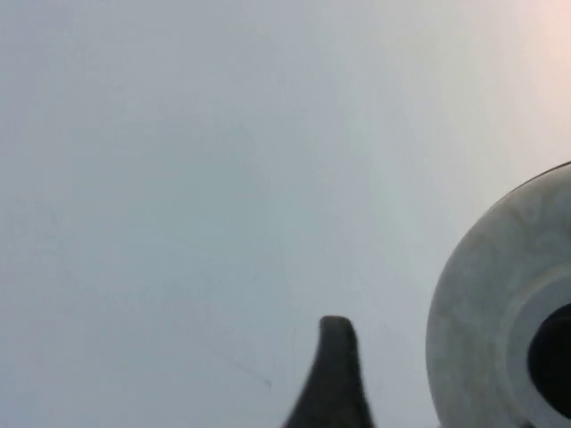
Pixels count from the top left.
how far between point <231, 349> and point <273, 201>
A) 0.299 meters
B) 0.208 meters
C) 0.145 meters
C
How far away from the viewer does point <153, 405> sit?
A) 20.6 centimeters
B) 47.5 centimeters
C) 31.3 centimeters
B
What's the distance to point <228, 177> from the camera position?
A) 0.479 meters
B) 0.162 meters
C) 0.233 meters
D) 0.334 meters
A
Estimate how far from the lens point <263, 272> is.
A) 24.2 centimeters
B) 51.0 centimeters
B
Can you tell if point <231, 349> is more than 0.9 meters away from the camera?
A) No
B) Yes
A
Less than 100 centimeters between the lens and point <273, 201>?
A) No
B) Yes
B
